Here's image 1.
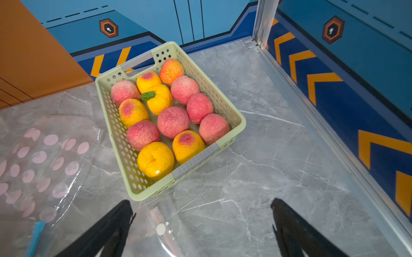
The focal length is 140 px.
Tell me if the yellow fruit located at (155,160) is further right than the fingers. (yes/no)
No.
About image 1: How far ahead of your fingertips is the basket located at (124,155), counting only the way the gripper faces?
136 millimeters.
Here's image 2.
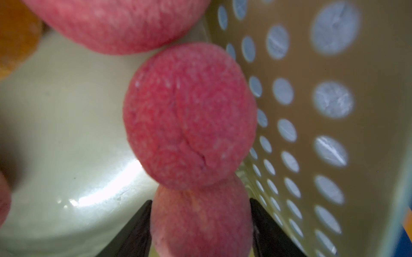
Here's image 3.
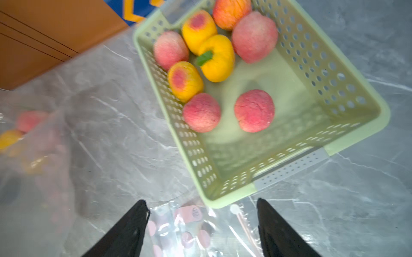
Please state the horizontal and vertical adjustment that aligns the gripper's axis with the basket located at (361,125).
Right: 156 millimeters and up: 25 millimeters.
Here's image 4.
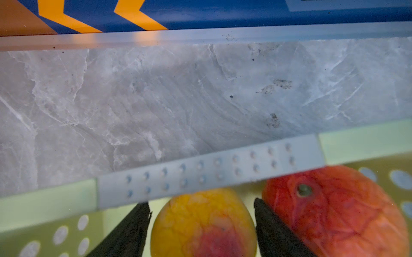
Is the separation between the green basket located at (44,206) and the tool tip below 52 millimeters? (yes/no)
No.
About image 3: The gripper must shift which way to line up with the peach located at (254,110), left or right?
Right.
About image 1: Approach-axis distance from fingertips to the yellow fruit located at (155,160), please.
138 millimeters.
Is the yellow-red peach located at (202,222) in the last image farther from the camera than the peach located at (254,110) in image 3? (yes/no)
No.
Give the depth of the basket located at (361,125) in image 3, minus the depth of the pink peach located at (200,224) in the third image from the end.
78 millimeters.
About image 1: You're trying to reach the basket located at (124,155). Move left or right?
Left.
